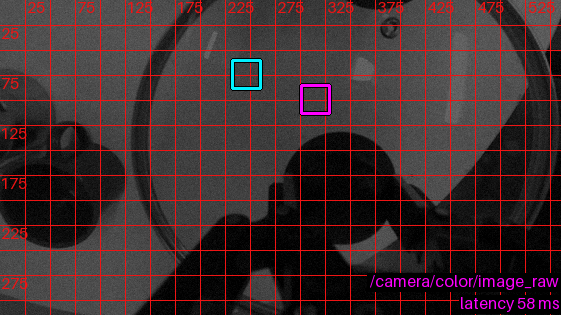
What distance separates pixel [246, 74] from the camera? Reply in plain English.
0.335 m from the camera.
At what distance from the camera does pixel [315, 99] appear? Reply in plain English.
0.346 m, roughly.
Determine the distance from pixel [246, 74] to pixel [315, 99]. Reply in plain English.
Roughly 0.077 m.
